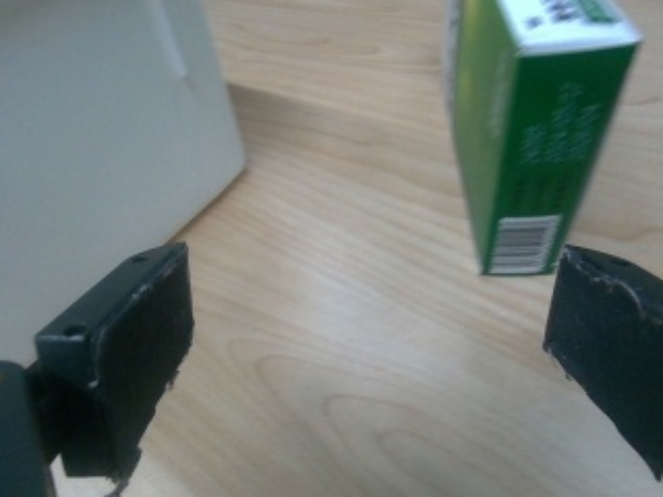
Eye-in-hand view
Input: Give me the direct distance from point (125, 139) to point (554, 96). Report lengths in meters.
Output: 0.143 meters.
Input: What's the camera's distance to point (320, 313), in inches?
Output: 6.9 inches.
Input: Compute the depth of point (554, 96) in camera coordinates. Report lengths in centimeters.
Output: 11.8 centimeters.
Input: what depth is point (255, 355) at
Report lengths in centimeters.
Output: 16.7 centimeters.
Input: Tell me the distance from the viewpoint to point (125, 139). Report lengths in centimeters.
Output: 16.6 centimeters.
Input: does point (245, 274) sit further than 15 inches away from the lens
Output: No.
